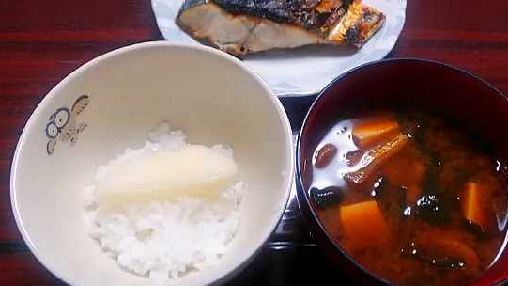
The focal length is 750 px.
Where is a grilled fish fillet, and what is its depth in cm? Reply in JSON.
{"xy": [273, 10], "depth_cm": 45.9}
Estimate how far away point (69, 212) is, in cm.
33.3
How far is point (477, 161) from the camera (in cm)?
34.6
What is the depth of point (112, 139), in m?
0.36
